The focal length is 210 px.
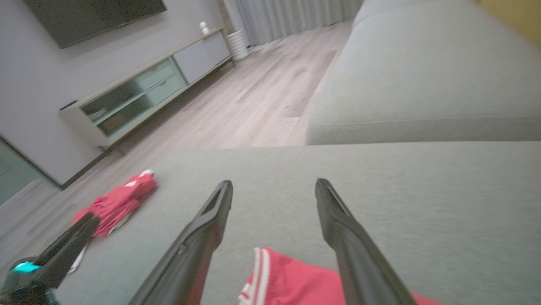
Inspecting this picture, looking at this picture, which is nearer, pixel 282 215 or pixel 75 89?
pixel 282 215

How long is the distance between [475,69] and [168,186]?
74.5 centimetres

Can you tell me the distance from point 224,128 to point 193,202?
1216 millimetres

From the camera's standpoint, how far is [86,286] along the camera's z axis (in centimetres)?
34.0

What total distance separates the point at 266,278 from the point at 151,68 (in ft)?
7.596

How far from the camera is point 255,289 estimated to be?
0.689ft

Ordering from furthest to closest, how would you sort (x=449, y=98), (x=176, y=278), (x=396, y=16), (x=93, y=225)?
(x=396, y=16) > (x=449, y=98) > (x=93, y=225) > (x=176, y=278)

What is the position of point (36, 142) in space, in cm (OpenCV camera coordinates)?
(-184.9, -21.5, 155.4)

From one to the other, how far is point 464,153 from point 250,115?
54.78 inches

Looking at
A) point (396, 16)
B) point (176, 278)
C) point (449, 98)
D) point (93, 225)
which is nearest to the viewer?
point (176, 278)

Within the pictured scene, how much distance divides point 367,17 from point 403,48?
33.39 inches

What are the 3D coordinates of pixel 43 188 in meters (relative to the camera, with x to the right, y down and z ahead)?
(-2.231, 0.190, 1.937)

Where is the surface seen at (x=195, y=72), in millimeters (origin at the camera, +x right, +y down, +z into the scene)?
(-849, -1094, 2341)

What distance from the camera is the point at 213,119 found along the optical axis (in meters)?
1.736

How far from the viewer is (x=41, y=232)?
1.360 m

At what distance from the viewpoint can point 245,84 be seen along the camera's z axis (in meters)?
2.175

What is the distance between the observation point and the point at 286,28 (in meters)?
3.319

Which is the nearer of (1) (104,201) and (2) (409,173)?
(2) (409,173)

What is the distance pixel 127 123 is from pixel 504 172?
2.353 metres

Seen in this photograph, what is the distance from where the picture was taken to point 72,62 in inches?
66.69

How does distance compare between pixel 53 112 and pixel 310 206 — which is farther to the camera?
pixel 53 112

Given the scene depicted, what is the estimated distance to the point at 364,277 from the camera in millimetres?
62

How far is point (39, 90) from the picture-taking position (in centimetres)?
153.4
